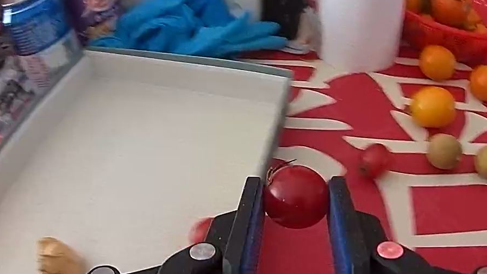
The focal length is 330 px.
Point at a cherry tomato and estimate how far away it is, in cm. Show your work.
Location: (297, 192)
Endpoints: (294, 227), (299, 165)
Apparent size = √((299 − 294)² + (227 − 165)²) = 62 px
Actual size ≈ 2.2 cm
Distance from the camera = focal length × actual size ÷ apparent size = 330 × 2.2 ÷ 62 = 11.7 cm
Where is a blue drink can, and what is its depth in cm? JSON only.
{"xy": [47, 45], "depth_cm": 23.3}
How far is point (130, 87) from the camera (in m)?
0.284
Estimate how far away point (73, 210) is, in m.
0.186
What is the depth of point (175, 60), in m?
0.268
